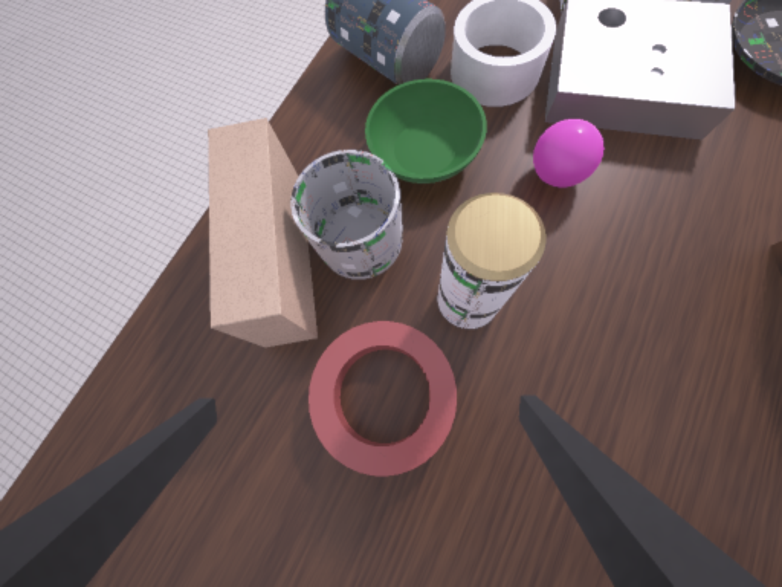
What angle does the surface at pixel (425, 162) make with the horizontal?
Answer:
0 degrees
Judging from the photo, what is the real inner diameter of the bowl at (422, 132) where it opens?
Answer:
0.107 metres
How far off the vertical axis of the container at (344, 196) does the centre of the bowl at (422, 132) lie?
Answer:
0.118 metres
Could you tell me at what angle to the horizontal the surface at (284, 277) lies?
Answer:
89 degrees
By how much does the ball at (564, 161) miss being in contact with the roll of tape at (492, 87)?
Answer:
0.065 metres
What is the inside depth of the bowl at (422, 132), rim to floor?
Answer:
0.030 metres
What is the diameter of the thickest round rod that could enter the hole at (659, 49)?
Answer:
0.013 metres
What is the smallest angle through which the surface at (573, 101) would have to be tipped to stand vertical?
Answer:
1 degree
